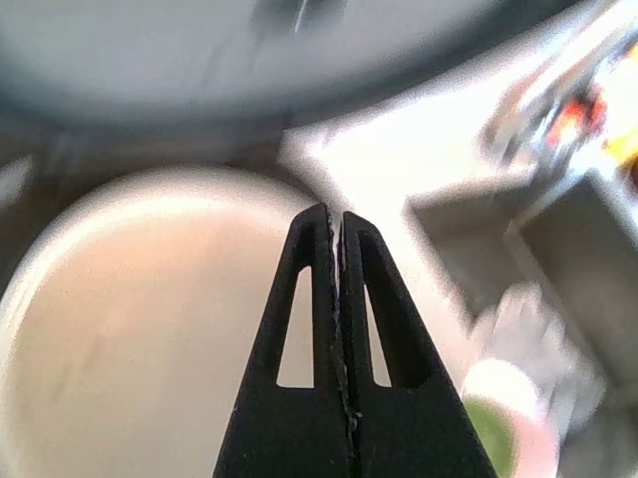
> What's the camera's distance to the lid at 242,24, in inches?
8.0 inches
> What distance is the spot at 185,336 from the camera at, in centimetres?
39.8 centimetres
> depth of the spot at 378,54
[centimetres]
27.2 centimetres
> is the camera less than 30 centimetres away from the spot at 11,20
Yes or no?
Yes
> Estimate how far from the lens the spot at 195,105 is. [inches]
10.0 inches
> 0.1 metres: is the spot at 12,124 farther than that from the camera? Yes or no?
Yes
